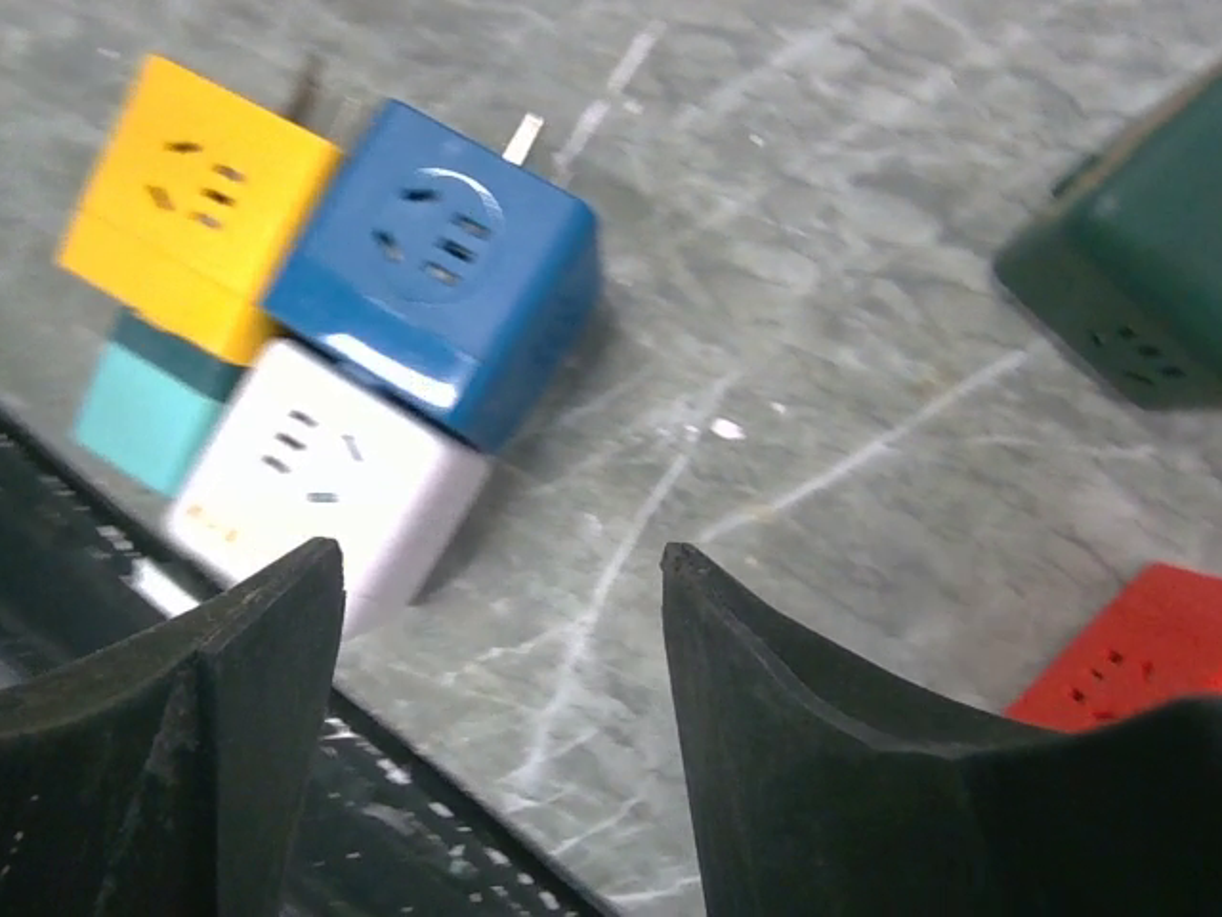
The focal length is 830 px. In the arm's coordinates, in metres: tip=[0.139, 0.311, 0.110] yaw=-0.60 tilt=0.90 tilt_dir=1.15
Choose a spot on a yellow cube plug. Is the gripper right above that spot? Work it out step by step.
Yellow cube plug: at (209, 180)
Where the gripper would land: (587, 522)
Gap right in the image ≈ -0.082 m
Gap up in the image ≈ 0.086 m
Image right, in the arm's axes = (cos(yaw), sin(yaw)) = (cos(-0.60), sin(-0.60)) = (0.825, -0.565)
Image up, in the arm's axes = (-sin(yaw), cos(yaw)) = (0.565, 0.825)
Move = gap right × image right + gap up × image up = -0.082 × (0.825, -0.565) + 0.086 × (0.565, 0.825) = (-0.019, 0.117) m
Target = tip + move = (0.139, 0.311) + (-0.019, 0.117) = (0.120, 0.428) m
Distance to move = √((-0.019)² + 0.117²) = 0.119 m
Lined up (within 0.02 m)? 0.119 ≥ 0.02, so no
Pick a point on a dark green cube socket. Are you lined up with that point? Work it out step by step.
Dark green cube socket: at (1165, 266)
Where the gripper would land: (587, 522)
Gap right in the image ≈ 0.126 m
Gap up in the image ≈ 0.056 m
Image right, in the arm's axes = (cos(yaw), sin(yaw)) = (cos(-0.60), sin(-0.60)) = (0.825, -0.565)
Image up, in the arm's axes = (-sin(yaw), cos(yaw)) = (0.565, 0.825)
Move = gap right × image right + gap up × image up = 0.126 × (0.825, -0.565) + 0.056 × (0.565, 0.825) = (0.136, -0.025) m
Target = tip + move = (0.139, 0.311) + (0.136, -0.025) = (0.275, 0.286) m
Distance to move = √(0.136² + (-0.025)²) = 0.138 m
Lined up (within 0.02 m)? 0.138 ≥ 0.02, so no
